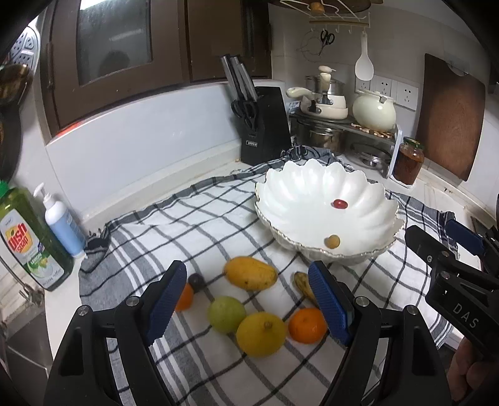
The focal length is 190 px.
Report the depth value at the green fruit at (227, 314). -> It's roughly 0.203 meters from the lens.
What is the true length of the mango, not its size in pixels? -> Probably 0.074 meters.
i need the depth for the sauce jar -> Its depth is about 0.426 meters.
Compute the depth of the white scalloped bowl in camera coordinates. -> 0.413 meters or so.
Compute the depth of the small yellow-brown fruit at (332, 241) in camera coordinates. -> Approximately 0.306 meters.
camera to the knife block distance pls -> Roughly 0.478 meters.
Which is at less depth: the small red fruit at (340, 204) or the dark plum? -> I'd say the dark plum.
